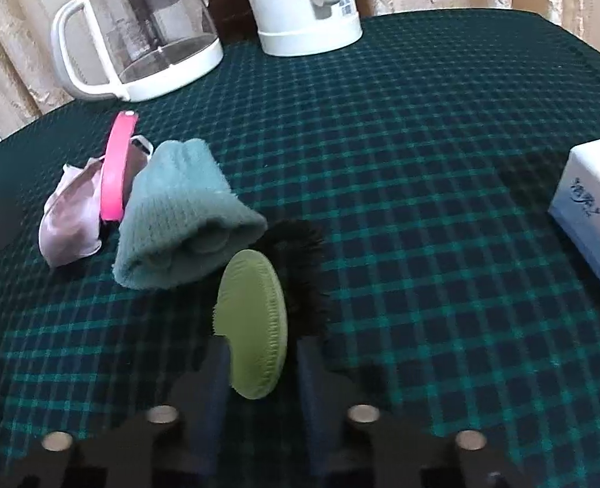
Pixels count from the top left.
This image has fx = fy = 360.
From the viewpoint of this photo, the spot at [472, 144] is 21.3 cm away.
The distance between the lens and the spot at [233, 159] is 25.1 cm.
The depth of the spot at [97, 169] is 22.8 cm.
The estimated depth of the spot at [335, 293] from the camera is 16.3 cm.
Measured from the camera, the spot at [145, 162] is 22.8 cm away.
